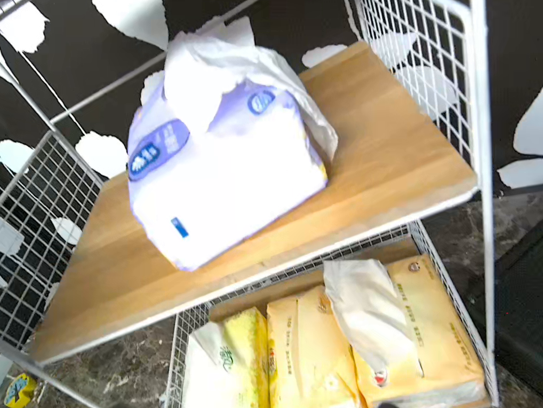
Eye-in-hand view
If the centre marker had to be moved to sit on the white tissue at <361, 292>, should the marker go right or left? Right.
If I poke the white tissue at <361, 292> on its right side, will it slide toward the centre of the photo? Yes.
